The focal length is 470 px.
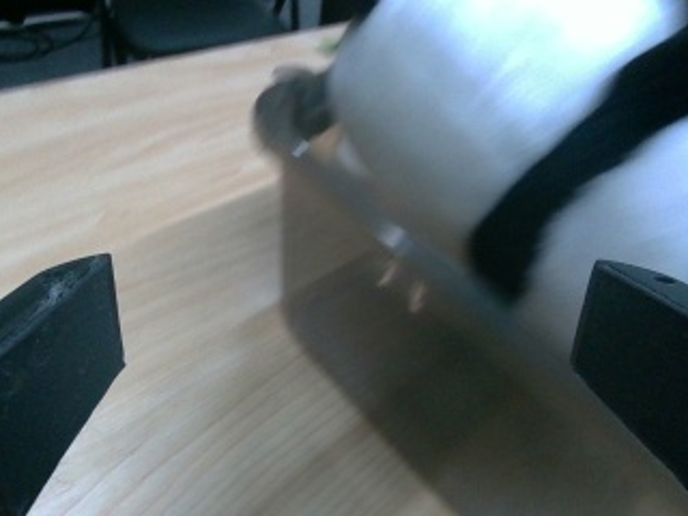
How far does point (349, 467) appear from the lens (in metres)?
0.220

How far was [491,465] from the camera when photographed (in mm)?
234

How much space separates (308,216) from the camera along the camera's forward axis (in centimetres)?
33.4

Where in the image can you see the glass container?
(364, 280)

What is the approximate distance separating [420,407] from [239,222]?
167mm

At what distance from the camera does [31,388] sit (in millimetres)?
61

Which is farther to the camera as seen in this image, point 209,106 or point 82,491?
point 209,106

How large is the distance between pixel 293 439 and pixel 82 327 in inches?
6.63

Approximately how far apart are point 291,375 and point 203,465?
6.2 centimetres

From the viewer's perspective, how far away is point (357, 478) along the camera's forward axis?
0.217 m

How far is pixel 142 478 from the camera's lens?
19.8 centimetres

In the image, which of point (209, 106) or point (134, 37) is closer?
point (209, 106)

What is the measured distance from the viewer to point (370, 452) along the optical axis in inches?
8.93

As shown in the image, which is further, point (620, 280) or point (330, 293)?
point (330, 293)

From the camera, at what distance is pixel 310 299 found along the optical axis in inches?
11.14

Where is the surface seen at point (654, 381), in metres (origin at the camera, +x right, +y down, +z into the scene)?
(0.050, 0.020, 0.079)

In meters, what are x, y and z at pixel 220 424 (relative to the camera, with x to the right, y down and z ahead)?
(-0.060, 0.081, 0.221)

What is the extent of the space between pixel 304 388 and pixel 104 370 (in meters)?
0.170
